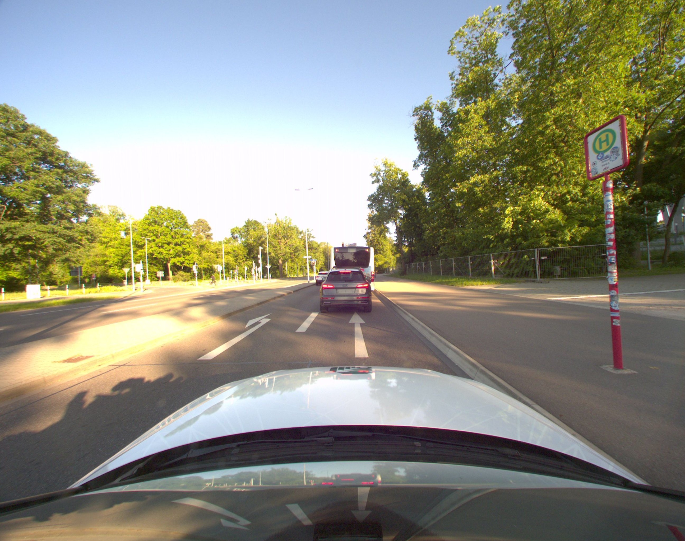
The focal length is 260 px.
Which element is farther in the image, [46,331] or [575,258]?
[575,258]

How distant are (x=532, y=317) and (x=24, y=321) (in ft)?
53.0

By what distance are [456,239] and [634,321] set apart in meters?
24.6

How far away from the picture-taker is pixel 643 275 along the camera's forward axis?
611 inches

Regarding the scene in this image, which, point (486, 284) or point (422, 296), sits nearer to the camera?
point (422, 296)

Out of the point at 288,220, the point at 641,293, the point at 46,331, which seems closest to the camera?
the point at 46,331

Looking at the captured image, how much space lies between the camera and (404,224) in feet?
136

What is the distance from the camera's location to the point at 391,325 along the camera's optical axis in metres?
7.06

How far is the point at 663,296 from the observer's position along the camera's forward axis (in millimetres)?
7858

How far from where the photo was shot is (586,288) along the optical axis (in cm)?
1088

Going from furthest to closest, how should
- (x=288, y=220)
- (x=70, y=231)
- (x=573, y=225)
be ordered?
1. (x=288, y=220)
2. (x=70, y=231)
3. (x=573, y=225)

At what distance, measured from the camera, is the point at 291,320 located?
26.0 ft

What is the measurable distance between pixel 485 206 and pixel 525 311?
1620cm

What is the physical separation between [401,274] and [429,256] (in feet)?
20.5

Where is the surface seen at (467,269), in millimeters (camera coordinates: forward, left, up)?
(24583, -11526, -52)

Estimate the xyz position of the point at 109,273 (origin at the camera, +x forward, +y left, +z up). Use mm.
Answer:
(70208, 65051, -1328)

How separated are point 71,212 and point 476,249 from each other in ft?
141

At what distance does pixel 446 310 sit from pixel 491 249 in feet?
46.2

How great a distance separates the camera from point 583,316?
5992 millimetres

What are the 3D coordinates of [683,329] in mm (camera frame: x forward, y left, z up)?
(4529, -5932, -1056)

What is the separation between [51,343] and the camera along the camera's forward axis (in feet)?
16.9

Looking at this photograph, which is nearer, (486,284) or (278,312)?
(278,312)

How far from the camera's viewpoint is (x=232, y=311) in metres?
9.35
